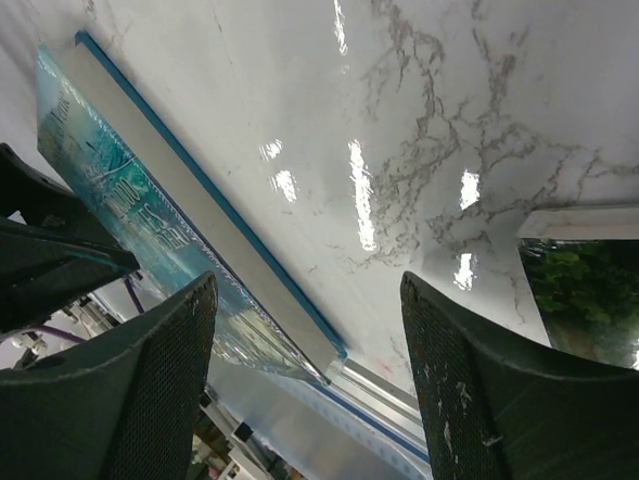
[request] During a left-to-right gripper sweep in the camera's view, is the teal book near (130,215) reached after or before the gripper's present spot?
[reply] before
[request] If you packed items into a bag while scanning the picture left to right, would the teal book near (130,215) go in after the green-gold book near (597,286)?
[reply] no
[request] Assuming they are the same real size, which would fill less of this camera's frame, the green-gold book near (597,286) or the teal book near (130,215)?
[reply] the teal book
